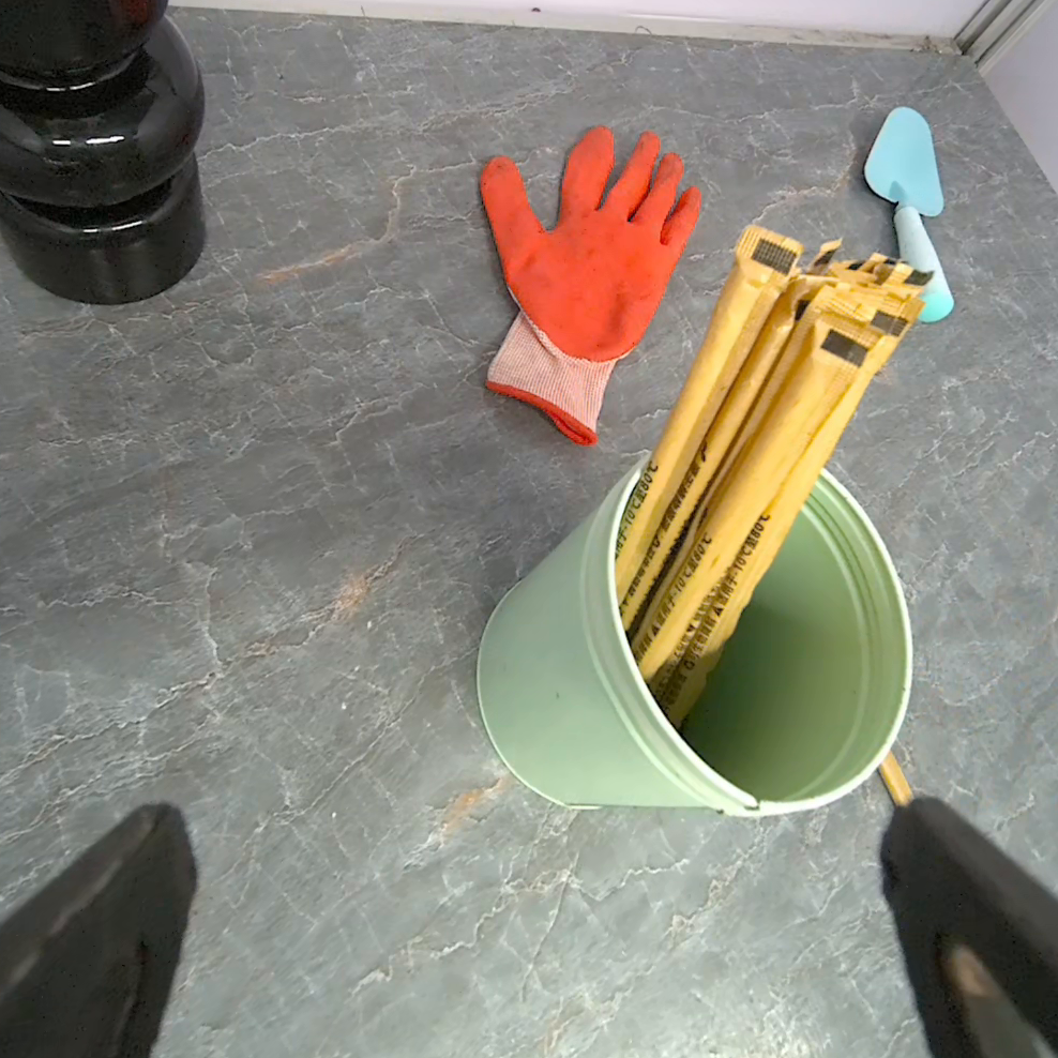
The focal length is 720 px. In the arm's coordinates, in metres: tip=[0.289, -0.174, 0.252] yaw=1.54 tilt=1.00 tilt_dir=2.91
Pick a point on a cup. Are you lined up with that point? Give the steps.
Cup: at (583, 681)
Spot straight below the gripper: (349, 852)
Gap right in the picture ≈ 0.051 m
Gap up in the picture ≈ 0.042 m
Picture right, in the arm's axes = (cos(yaw), sin(yaw)) = (cos(1.54), sin(1.54)) = (0.031, 1.000)
Picture up, in the arm's axes = (-sin(yaw), cos(yaw)) = (-1.000, 0.031)
Move = gap right * picture right + gap up * picture up = 0.051 * (0.031, 1.000) + 0.042 * (-1.000, 0.031) = (-0.040, 0.052) m
New position = tip + move = (0.289, -0.174) + (-0.040, 0.052) = (0.249, -0.122) m
Length of the move = sqrt((-0.040)^2 + 0.052^2) = 0.066 m
Lined up (within 0.02 m)? 0.066 >= 0.02, so no
